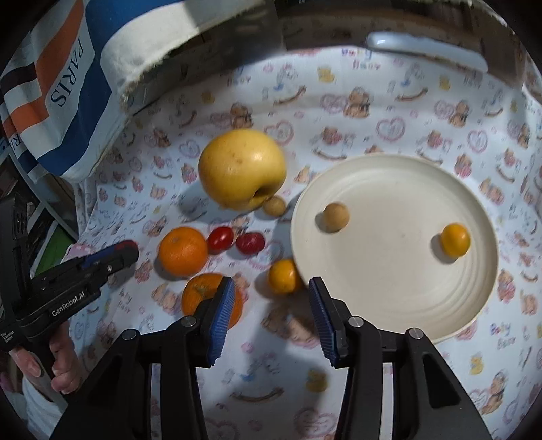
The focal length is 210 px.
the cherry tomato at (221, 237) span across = 3 cm
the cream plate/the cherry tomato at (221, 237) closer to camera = the cream plate
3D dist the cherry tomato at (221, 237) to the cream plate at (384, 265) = 15 cm
